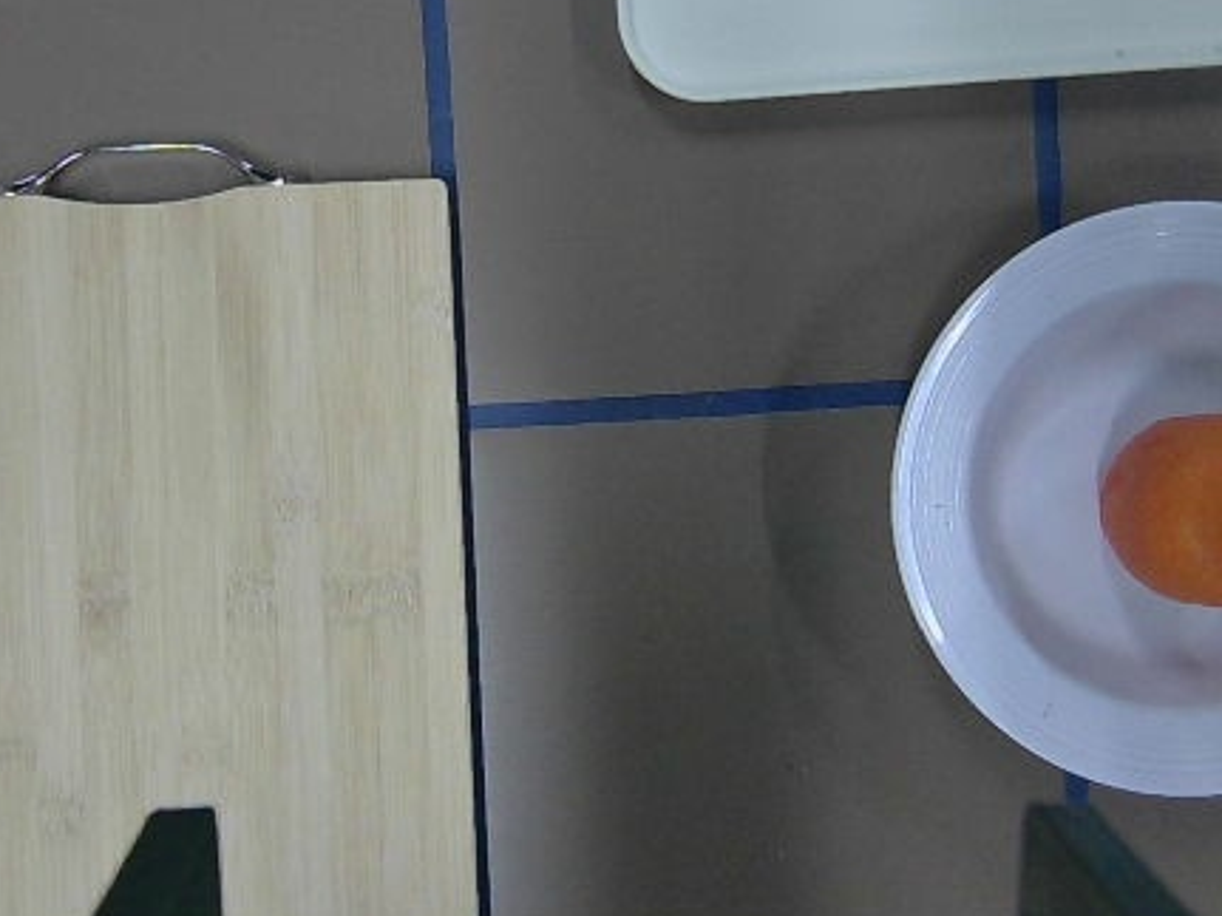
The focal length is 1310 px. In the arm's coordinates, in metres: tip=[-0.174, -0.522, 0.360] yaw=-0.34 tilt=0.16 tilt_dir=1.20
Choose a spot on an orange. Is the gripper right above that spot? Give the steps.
Orange: pixel (1214, 506)
Spot straight below the gripper: (544, 551)
Error right in the image ~ 0.233 m
Error up in the image ~ 0.017 m
Image right, in the arm's axes = (cos(yaw), sin(yaw)) = (cos(-0.34), sin(-0.34)) = (0.943, -0.333)
Image up, in the arm's axes = (-sin(yaw), cos(yaw)) = (0.333, 0.943)
Move = error right * image right + error up * image up = 0.233 * (0.943, -0.333) + 0.017 * (0.333, 0.943) = (0.225, -0.062) m
Goal = tip + move = (-0.174, -0.522) + (0.225, -0.062) = (0.051, -0.584) m
Distance to move = sqrt(0.225**2 + (-0.062)**2) = 0.233 m
Lined up (within 0.02 m)? 0.233 >= 0.02, so no
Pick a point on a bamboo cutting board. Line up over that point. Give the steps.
Bamboo cutting board: pixel (154, 440)
Spot straight below the gripper: (544, 551)
Error right in the image ~ -0.154 m
Error up in the image ~ 0.047 m
Image right, in the arm's axes = (cos(yaw), sin(yaw)) = (cos(-0.34), sin(-0.34)) = (0.943, -0.333)
Image up, in the arm's axes = (-sin(yaw), cos(yaw)) = (0.333, 0.943)
Move = error right * image right + error up * image up = -0.154 * (0.943, -0.333) + 0.047 * (0.333, 0.943) = (-0.130, 0.096) m
Goal = tip + move = (-0.174, -0.522) + (-0.130, 0.096) = (-0.304, -0.426) m
Distance to move = sqrt((-0.130)**2 + 0.096**2) = 0.162 m
Lined up before moving (within 0.02 m)? 0.162 >= 0.02, so no
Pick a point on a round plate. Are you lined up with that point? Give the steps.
Round plate: pixel (1163, 307)
Spot straight below the gripper: (544, 551)
Error right in the image ~ 0.238 m
Error up in the image ~ 0.089 m
Image right, in the arm's axes = (cos(yaw), sin(yaw)) = (cos(-0.34), sin(-0.34)) = (0.943, -0.333)
Image up, in the arm's axes = (-sin(yaw), cos(yaw)) = (0.333, 0.943)
Move = error right * image right + error up * image up = 0.238 * (0.943, -0.333) + 0.089 * (0.333, 0.943) = (0.254, 0.005) m
Goal = tip + move = (-0.174, -0.522) + (0.254, 0.005) = (0.080, -0.517) m
Distance to move = sqrt(0.254**2 + 0.005**2) = 0.254 m
Lined up (within 0.02 m)? 0.254 >= 0.02, so no
